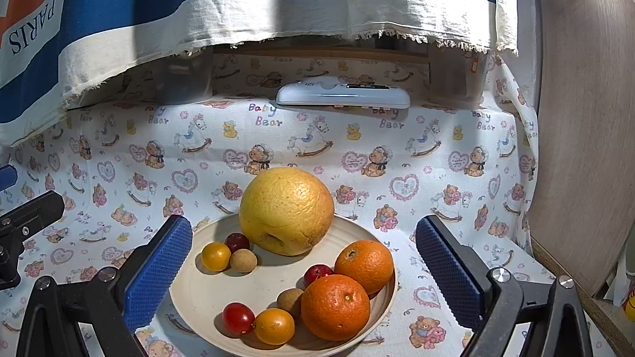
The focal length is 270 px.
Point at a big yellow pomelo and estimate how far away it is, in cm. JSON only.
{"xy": [286, 214], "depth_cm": 22.0}
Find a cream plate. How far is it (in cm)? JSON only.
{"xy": [200, 293], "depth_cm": 19.4}
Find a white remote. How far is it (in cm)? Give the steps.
Pixel: (337, 95)
Opposite edges: (278, 92), (409, 97)
Apparent size = sqrt((409 - 278)^2 + (97 - 92)^2) = 131 px
Actual size: about 13.7 cm
Depth = focal length * actual size / apparent size = 270 * 13.7 / 131 = 28.2 cm
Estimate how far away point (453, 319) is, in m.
0.169
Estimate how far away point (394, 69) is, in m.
0.393
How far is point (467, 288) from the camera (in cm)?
6.1
